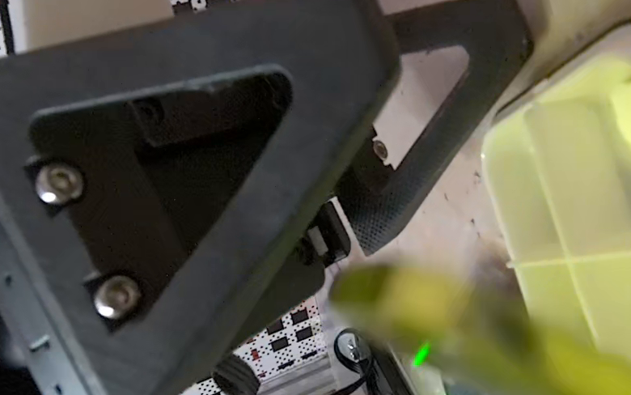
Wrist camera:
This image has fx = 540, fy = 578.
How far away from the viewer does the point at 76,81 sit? ~98 millimeters
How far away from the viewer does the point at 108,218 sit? ~107 millimeters
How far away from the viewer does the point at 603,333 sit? ~97 millimeters
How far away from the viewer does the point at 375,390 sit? ~394 millimeters
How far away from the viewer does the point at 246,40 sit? ~83 millimeters
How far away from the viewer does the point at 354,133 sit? ~80 millimeters
